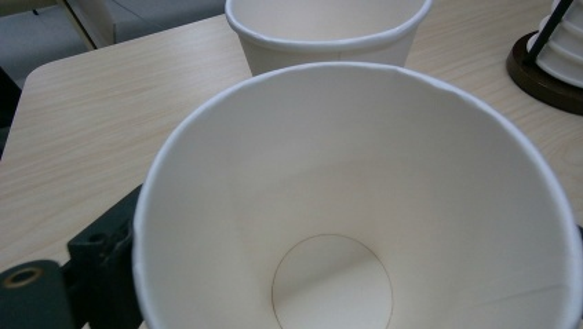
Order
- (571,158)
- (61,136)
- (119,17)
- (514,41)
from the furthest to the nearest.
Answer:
(119,17), (514,41), (61,136), (571,158)

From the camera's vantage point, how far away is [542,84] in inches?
8.68

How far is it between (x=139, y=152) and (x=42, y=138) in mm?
98

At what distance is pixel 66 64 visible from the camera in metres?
0.329

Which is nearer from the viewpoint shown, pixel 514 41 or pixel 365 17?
pixel 365 17

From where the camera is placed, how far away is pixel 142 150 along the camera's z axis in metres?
0.230

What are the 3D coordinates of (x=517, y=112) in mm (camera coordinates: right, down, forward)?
(169, -39, 222)

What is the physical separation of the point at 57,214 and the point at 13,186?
0.053m

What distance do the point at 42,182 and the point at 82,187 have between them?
35 millimetres

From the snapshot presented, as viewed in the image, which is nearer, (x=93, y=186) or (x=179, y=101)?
(x=93, y=186)

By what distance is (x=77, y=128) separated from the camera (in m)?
0.254

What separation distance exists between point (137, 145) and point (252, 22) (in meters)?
0.144

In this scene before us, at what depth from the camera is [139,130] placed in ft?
0.804

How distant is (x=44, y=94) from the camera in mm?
294

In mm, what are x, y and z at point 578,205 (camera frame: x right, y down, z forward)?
(166, 24, 172)

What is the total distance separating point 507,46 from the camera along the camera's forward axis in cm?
27.6

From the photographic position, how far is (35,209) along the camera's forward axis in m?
0.202
